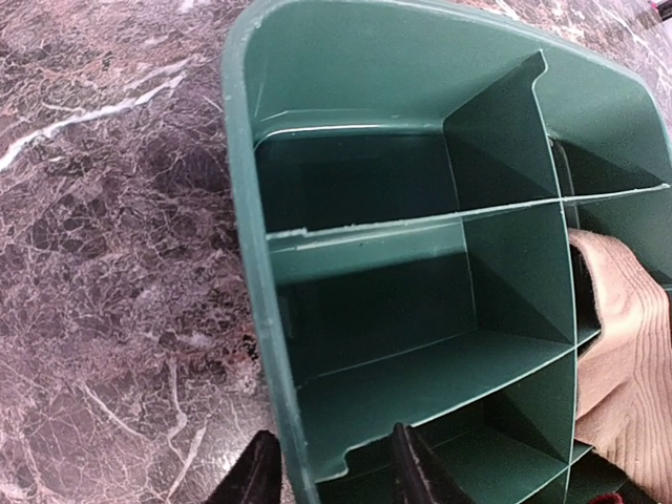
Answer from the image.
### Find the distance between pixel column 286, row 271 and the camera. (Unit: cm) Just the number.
15.3

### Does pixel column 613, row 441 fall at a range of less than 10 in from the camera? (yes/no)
Yes

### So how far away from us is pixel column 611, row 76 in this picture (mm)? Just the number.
119

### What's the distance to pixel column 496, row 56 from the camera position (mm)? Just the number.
111

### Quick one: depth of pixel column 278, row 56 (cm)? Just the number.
9.8

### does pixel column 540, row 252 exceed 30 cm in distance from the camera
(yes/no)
No

